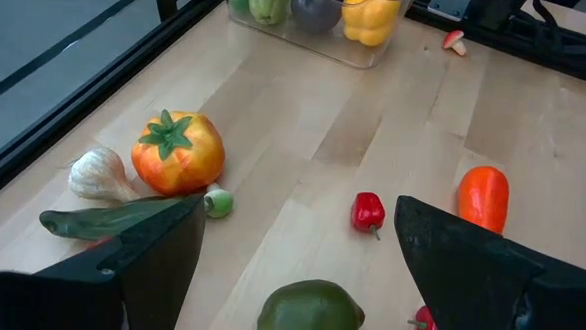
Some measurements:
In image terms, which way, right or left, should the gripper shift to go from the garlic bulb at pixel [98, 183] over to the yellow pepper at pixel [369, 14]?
right

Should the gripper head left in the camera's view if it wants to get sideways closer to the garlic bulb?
yes

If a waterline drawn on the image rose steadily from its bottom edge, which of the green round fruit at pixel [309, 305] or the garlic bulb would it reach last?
the garlic bulb

